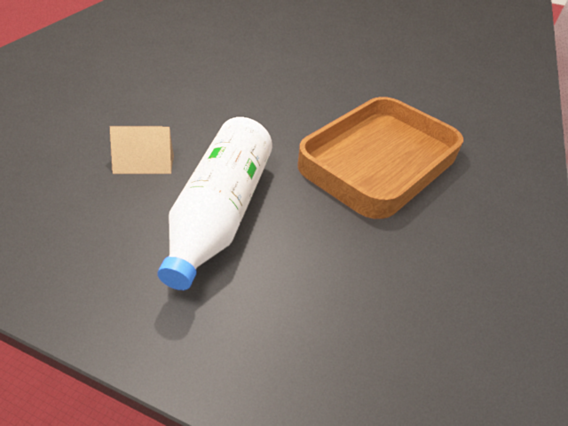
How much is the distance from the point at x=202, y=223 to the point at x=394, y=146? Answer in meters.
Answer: About 0.302m.
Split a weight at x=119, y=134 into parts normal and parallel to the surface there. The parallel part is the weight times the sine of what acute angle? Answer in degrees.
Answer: About 53 degrees.
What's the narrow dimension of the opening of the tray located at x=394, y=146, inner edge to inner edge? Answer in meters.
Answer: About 0.128m.
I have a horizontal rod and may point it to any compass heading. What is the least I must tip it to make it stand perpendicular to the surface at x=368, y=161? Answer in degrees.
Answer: About 90 degrees.
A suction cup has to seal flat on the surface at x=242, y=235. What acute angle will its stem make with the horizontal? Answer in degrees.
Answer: About 90 degrees.
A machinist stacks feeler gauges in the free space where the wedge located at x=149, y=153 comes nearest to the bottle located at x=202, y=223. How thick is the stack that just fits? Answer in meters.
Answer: About 0.052m.
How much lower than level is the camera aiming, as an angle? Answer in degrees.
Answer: About 46 degrees.
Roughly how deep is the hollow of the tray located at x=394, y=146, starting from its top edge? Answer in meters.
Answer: About 0.024m.
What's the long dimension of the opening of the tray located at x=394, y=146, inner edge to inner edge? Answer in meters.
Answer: About 0.183m.
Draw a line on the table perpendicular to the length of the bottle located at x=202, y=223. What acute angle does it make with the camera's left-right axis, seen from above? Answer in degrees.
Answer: About 10 degrees.
